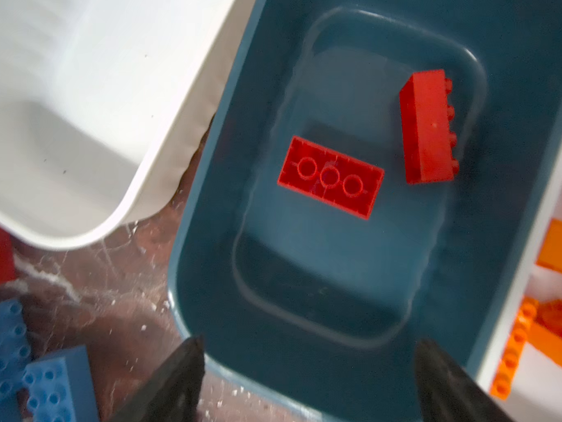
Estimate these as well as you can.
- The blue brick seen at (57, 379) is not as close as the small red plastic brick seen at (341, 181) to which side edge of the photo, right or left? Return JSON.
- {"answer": "right"}
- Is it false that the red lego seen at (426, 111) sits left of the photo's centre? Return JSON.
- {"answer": "yes"}
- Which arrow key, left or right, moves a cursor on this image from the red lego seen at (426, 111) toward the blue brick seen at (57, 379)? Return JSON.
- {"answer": "left"}
